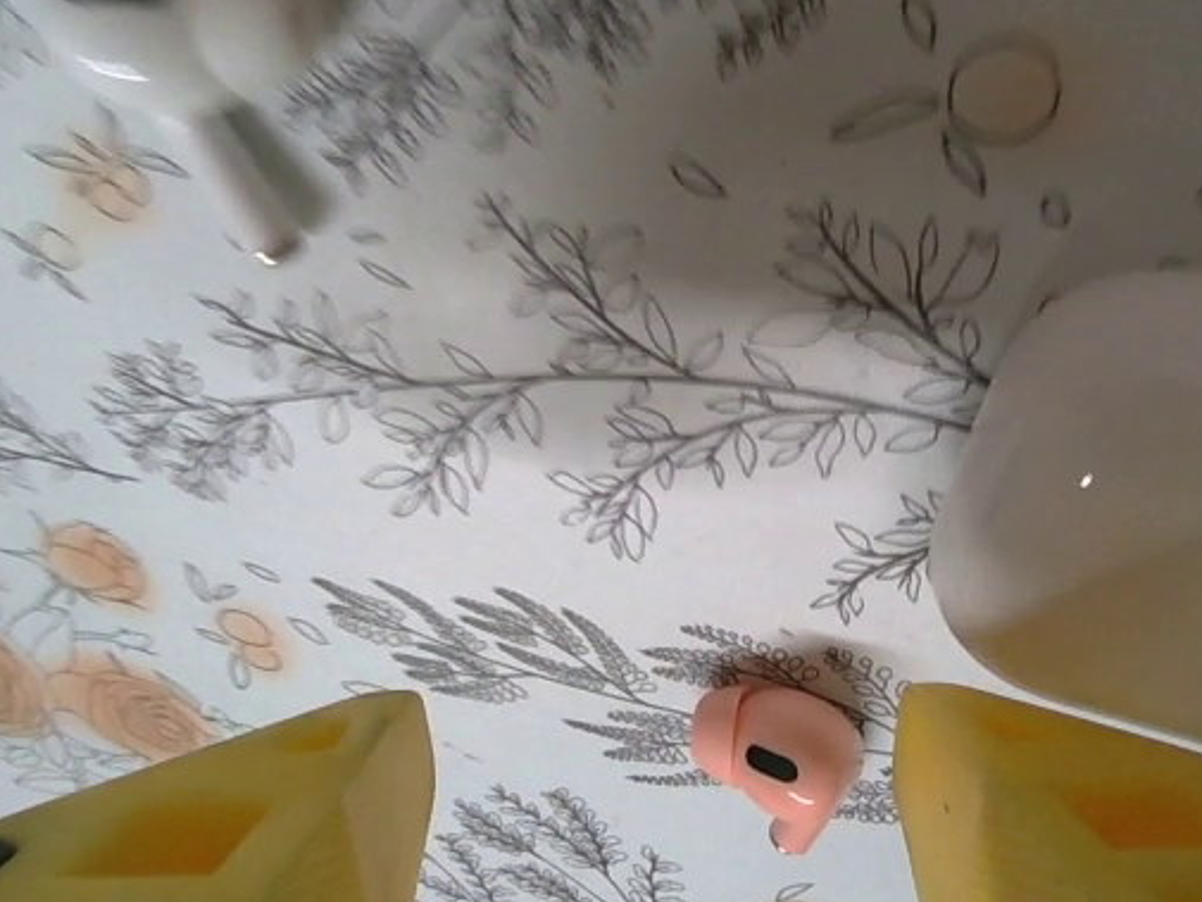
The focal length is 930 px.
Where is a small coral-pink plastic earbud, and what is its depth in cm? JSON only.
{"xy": [774, 743], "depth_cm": 11.1}
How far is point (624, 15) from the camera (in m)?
0.08
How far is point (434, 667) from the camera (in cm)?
13.8
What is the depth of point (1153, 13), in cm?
7.2
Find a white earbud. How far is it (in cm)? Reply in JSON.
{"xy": [172, 32], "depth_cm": 8.1}
